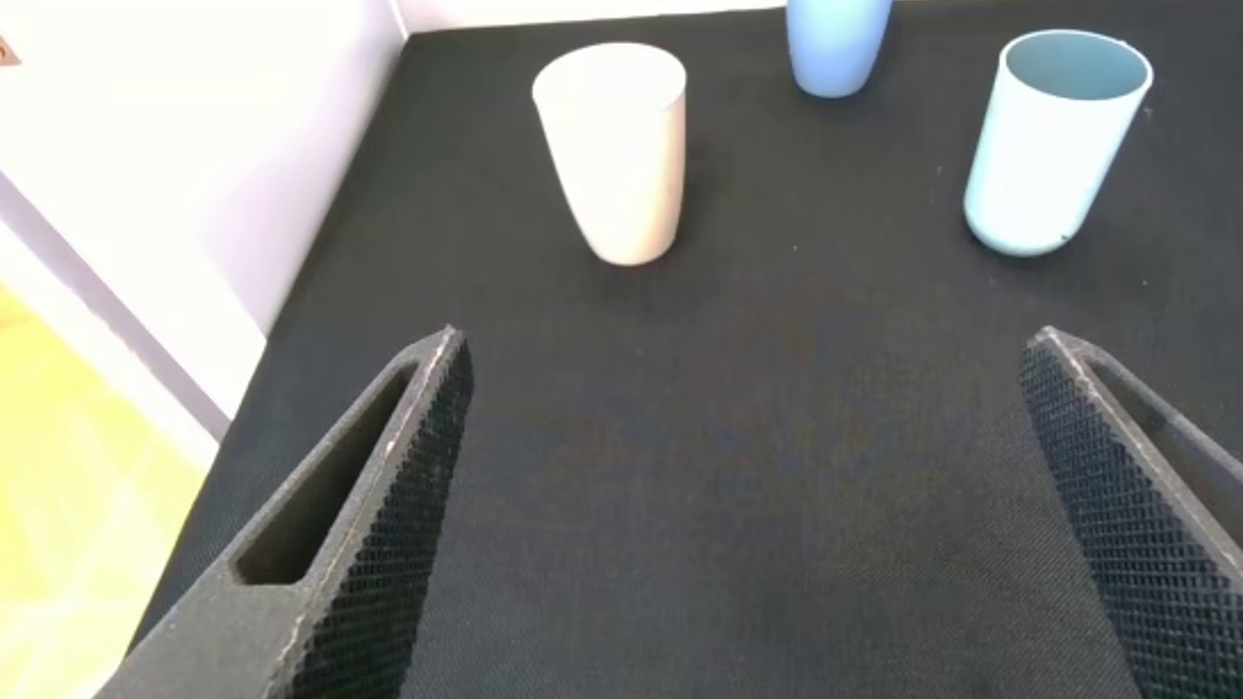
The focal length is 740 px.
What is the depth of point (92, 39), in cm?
32.2
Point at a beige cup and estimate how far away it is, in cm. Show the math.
Location: (613, 151)
Endpoints: (604, 260), (609, 44)
Size in pixels = √((609 − 604)² + (260 − 44)²) = 216 px
True size ≈ 11.6 cm
Depth = focal length × true size / size in pixels = 740 × 11.6 / 216 = 39.7 cm
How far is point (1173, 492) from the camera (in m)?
0.088
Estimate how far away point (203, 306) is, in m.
0.392
